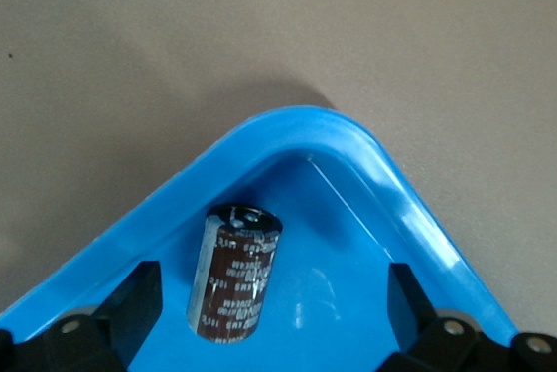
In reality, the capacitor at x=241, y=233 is 27 mm wide.
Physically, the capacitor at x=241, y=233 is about 51 mm in length.
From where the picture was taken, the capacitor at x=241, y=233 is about 138 mm away.
